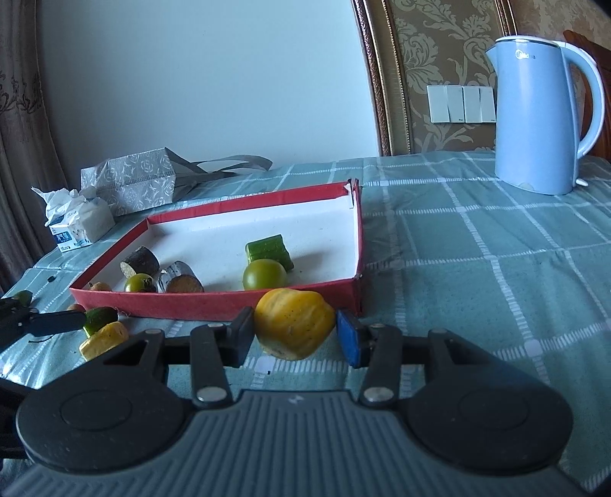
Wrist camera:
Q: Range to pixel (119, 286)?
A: 29.2 centimetres
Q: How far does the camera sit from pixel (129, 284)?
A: 23.1 centimetres
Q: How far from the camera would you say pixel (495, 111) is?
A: 48.5 centimetres
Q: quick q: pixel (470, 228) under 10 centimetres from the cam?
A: No
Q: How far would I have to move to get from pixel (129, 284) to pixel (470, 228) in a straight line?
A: 34.0 centimetres
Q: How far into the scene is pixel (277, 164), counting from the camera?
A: 75.5 centimetres
